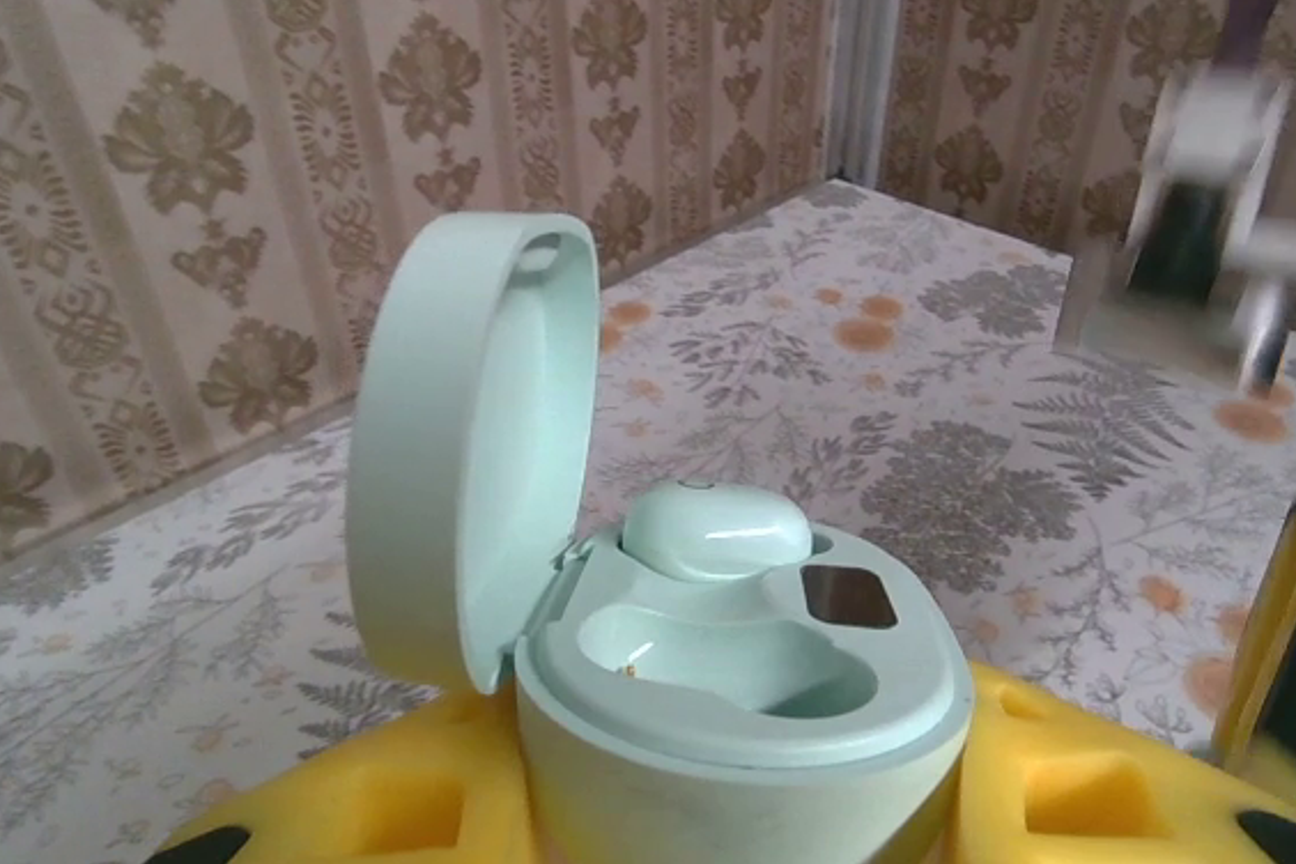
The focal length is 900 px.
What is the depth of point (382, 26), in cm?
48.5
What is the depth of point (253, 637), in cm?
38.6
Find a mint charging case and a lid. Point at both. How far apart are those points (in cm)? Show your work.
Mint charging case: pixel (738, 761), depth ≈ 6.1 cm
Lid: pixel (463, 449), depth ≈ 5.7 cm
Gap across the image ≈ 2.8 cm
Depth gap = 6.1 - 5.7 = 0.4 cm
Distance = √(gap across the image² + depth gap²) = √(2.8² + 0.4²) = 2.8 cm
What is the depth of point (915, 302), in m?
0.640
